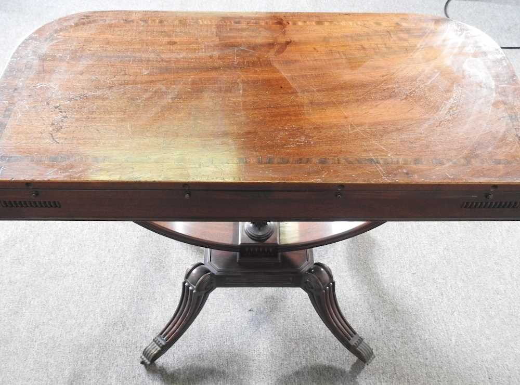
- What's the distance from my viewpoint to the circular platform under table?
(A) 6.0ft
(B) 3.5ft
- (A) 6.0ft
